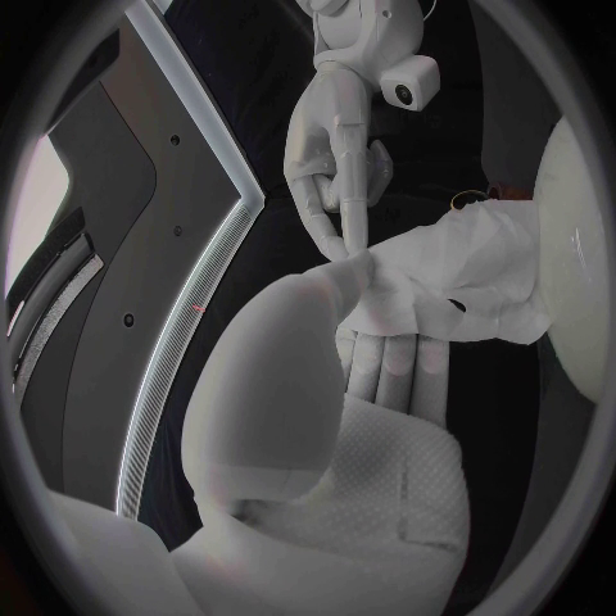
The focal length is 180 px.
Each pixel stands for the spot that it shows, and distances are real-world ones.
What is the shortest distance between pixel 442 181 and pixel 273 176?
1202mm

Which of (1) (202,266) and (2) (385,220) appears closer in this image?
(2) (385,220)

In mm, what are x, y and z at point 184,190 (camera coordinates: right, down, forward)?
(-874, -657, 921)

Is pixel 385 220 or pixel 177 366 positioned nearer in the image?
pixel 385 220

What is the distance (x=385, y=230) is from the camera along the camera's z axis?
0.73 m

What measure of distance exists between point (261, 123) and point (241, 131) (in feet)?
0.72

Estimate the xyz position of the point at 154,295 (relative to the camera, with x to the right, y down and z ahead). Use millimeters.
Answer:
(-1060, -68, 912)

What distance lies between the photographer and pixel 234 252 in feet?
4.21

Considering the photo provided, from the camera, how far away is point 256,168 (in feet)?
4.14

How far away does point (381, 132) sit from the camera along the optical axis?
0.78 meters

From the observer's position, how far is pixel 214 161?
1017 millimetres

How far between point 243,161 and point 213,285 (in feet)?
2.77

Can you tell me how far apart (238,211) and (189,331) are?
2.742ft

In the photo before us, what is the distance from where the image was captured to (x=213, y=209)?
1.12 metres

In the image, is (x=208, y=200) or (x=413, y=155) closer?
(x=413, y=155)

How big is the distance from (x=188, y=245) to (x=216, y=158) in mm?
571

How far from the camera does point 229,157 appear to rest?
1079mm

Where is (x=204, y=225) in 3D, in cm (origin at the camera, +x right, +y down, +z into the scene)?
(-77.4, -49.1, 109.5)

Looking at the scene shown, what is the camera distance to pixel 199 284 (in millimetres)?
1121

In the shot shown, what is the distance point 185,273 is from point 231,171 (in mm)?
725

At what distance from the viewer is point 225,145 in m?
1.03
